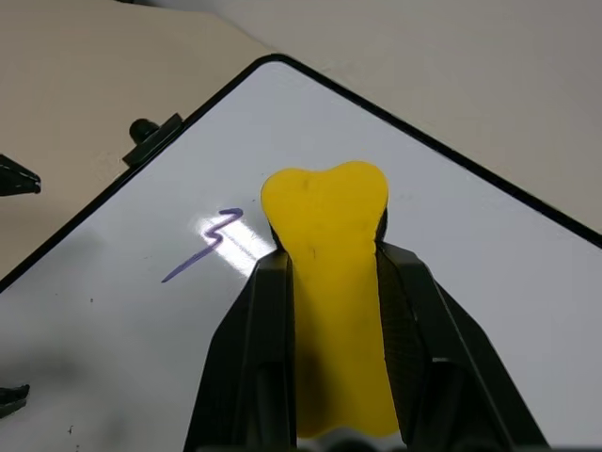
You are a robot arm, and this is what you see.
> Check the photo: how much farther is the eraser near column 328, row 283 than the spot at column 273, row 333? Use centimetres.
roughly 3.0 centimetres
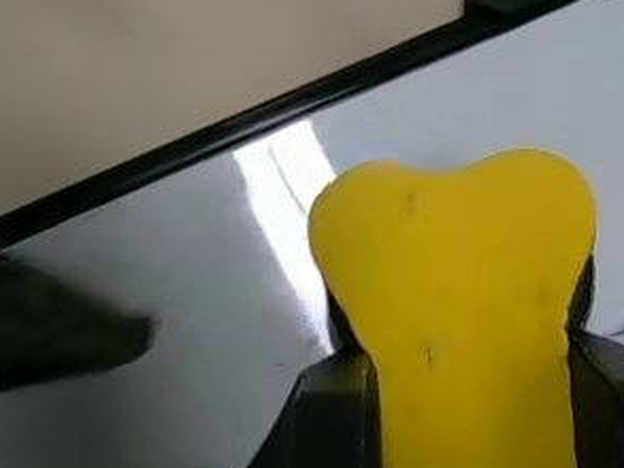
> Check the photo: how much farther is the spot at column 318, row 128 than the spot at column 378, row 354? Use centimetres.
roughly 3.6 centimetres
